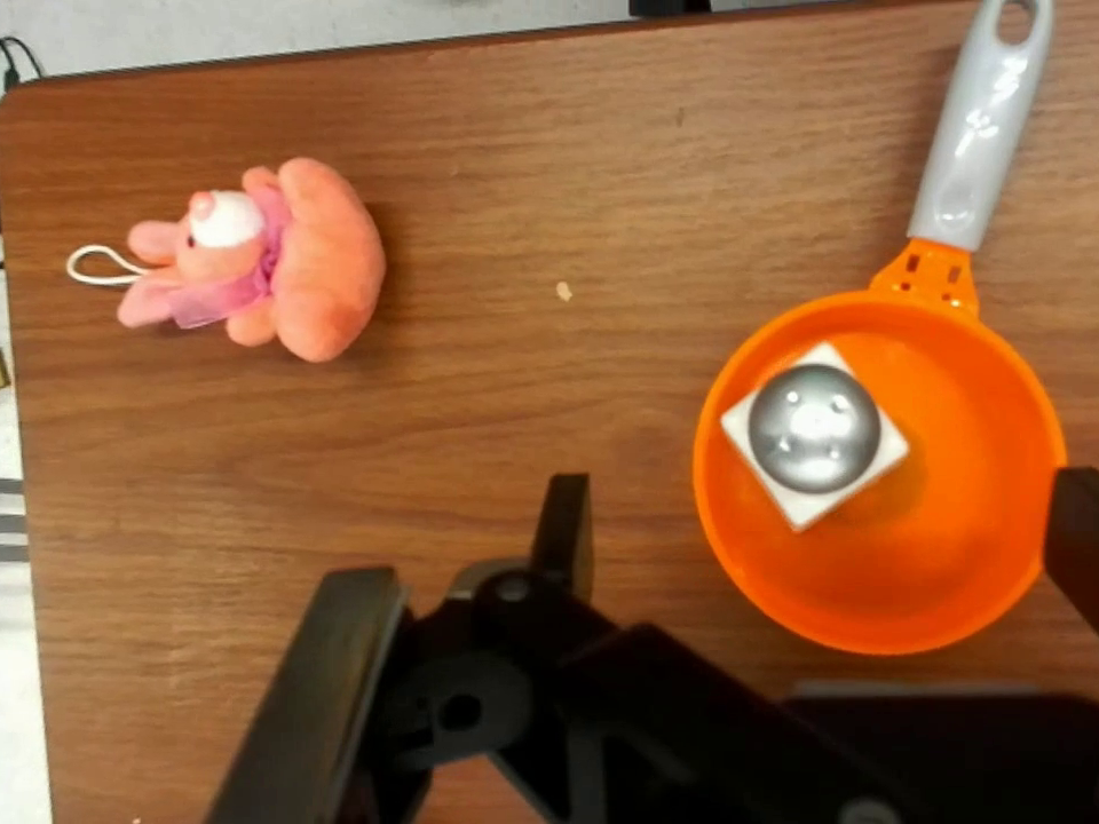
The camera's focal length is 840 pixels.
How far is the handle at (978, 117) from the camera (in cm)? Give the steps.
True size ≈ 1.9 cm
Edges: (943, 106), (1022, 131)
Size in pixels = √((1022 − 943)² + (131 − 106)²) = 83 px
Distance from the camera = focal length × true size / size in pixels = 840 × 1.9 / 83 = 19.2 cm
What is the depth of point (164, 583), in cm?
27.3
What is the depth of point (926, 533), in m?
0.23
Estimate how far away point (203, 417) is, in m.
0.27
